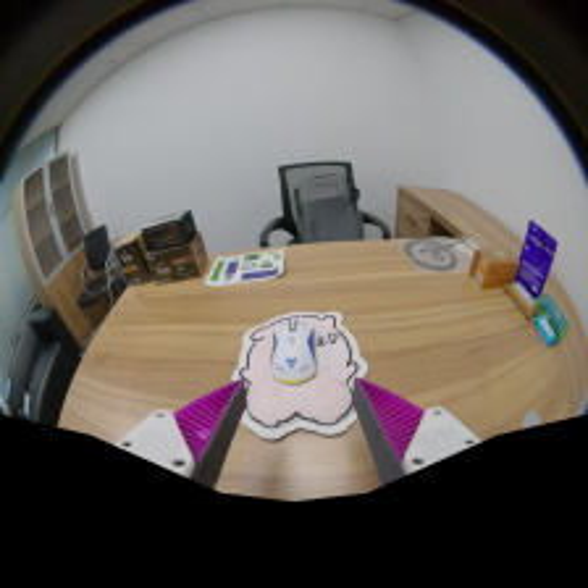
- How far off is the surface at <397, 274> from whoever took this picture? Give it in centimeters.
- 49.3 cm or so.
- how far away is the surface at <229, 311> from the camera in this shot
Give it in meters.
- The depth is 0.459 m.
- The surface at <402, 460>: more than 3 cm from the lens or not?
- Yes
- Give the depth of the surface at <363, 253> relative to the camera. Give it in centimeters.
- It's about 57.9 cm away.
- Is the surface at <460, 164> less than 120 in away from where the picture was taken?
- Yes
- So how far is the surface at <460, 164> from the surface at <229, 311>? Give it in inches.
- They're about 81.6 in apart.
